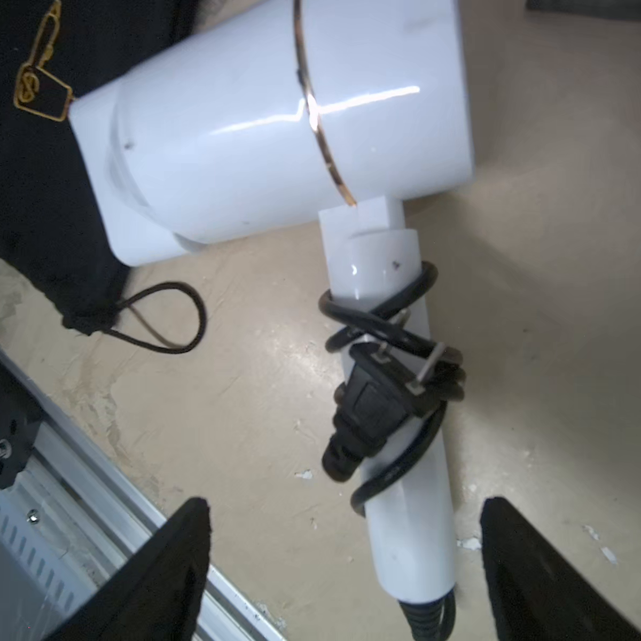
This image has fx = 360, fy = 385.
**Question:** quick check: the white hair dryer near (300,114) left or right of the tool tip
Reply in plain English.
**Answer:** The lateral correction needed for the white hair dryer near (300,114) is to the left.

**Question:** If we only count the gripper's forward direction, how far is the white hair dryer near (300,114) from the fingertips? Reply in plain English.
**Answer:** The remaining forward travel before the fingers are even with the white hair dryer near (300,114) is 5.9cm.

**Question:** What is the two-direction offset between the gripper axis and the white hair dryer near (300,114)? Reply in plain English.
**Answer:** The sideways and vertical offset from the gripper's axis to the white hair dryer near (300,114) is 1.5cm to the left and 9.0cm up.

